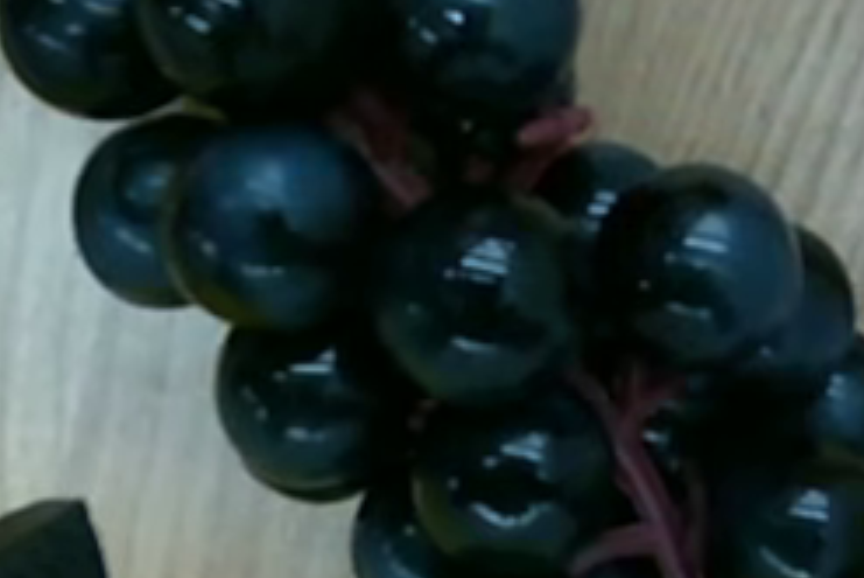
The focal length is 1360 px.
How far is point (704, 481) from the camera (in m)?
0.149
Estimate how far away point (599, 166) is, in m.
0.142
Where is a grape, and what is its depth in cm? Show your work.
Location: (459, 285)
Edge pixels: (473, 201), (473, 404)
Size in the image = 404 - 201 = 203 px
True size ≈ 1.9 cm
Depth = focal length · true size / size in the image = 1360 · 1.9 / 203 = 12.7 cm
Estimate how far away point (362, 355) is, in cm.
13.6
